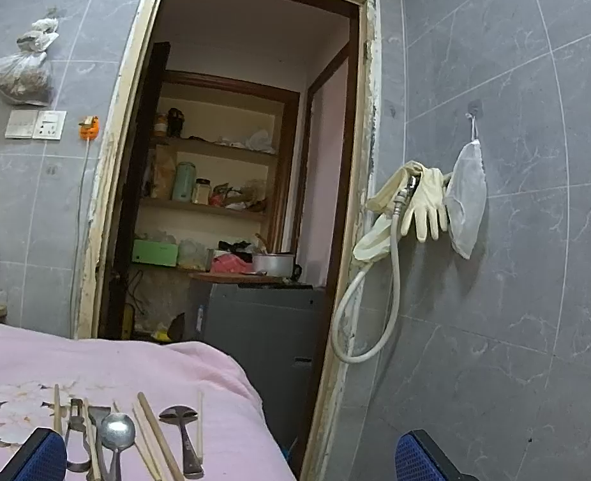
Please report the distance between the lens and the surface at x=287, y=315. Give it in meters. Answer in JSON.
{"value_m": 1.443}

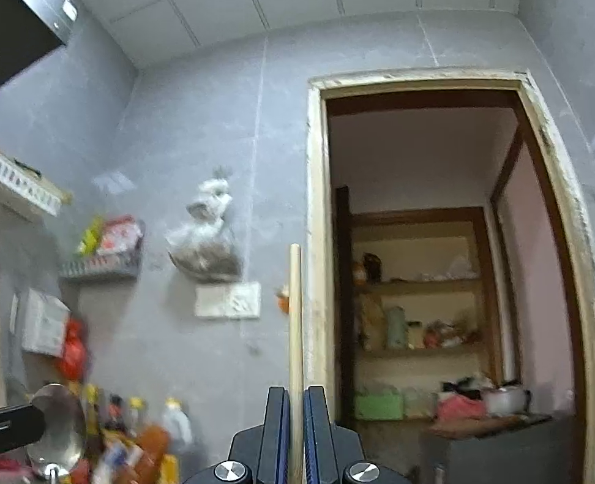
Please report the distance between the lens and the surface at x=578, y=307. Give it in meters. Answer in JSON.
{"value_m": 0.776}

